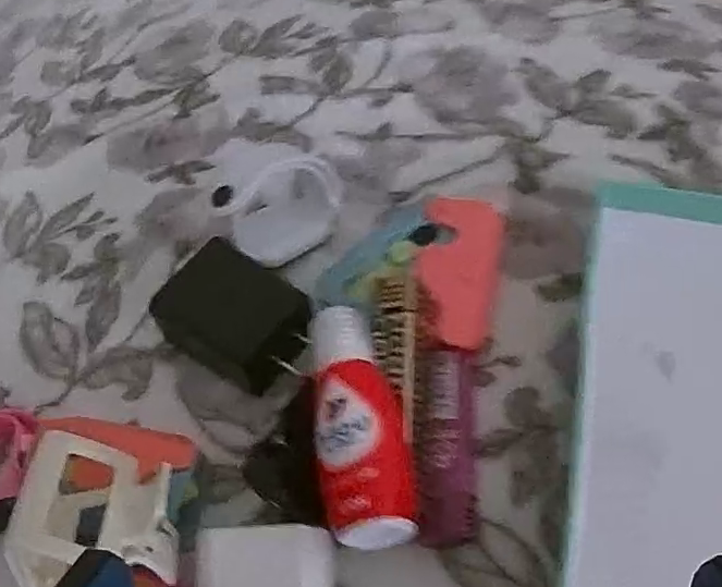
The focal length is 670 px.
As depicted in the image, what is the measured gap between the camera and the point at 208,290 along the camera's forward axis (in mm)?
250

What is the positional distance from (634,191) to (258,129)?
199 millimetres

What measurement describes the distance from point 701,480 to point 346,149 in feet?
0.717

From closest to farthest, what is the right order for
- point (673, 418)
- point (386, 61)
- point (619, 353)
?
point (673, 418) < point (619, 353) < point (386, 61)

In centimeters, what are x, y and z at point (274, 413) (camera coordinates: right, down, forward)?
(-3.2, 4.4, 24.4)

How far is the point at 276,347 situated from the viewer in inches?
9.46

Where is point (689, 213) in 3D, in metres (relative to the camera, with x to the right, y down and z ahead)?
(0.132, -0.034, 0.247)

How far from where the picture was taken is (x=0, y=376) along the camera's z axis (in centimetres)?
27.6

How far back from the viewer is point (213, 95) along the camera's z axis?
38.5 cm

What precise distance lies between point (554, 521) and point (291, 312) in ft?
0.385

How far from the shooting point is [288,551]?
0.608ft

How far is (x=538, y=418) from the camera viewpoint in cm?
22.7

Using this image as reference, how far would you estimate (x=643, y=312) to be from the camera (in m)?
0.245

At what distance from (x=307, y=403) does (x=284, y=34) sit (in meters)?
0.300

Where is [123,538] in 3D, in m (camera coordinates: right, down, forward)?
(-0.068, 0.068, 0.172)

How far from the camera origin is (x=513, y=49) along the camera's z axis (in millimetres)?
372

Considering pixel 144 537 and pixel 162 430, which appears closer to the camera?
pixel 144 537

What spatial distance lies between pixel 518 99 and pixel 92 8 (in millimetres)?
395

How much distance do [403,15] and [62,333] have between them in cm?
28.8

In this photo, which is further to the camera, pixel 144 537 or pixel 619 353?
pixel 619 353

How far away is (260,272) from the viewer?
0.253m

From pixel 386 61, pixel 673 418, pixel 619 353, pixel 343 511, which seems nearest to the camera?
pixel 343 511
